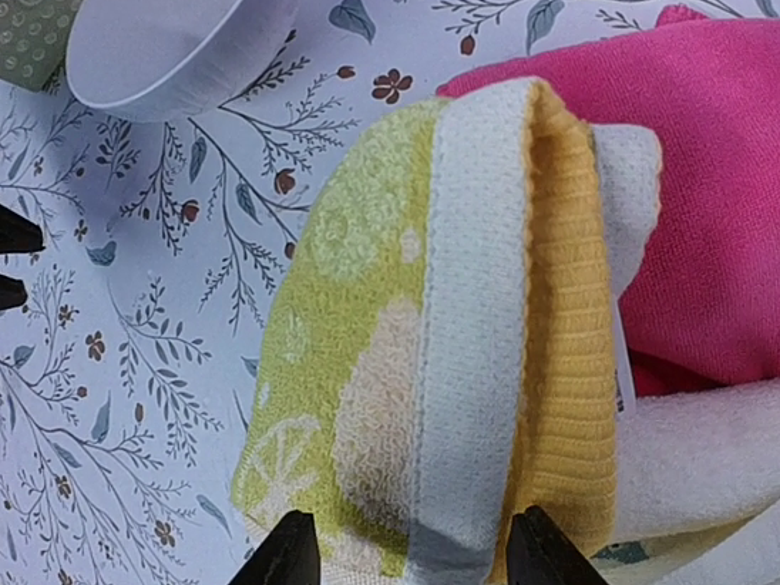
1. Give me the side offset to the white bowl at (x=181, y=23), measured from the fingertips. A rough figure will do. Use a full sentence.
With respect to the gripper tips, the lateral displacement of the white bowl is 114mm to the left.
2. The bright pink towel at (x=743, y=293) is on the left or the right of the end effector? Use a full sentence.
With the gripper as reference, the bright pink towel sits to the right.
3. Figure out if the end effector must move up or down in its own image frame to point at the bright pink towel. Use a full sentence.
For pointing at the bright pink towel, the required shift in the wrist image is up.
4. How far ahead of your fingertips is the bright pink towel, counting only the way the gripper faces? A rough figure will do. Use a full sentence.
For the fingertips to be even with the bright pink towel, the arm must advance 35mm.
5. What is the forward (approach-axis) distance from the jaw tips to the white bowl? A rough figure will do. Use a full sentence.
The along-axis distance from the fingertips to the white bowl works out to 176mm.
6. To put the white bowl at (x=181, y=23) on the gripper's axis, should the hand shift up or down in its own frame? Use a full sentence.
In gripper coordinates, pointing straight at the white bowl at (x=181, y=23) requires the gripper to move up.
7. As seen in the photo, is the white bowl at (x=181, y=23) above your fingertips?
Yes.
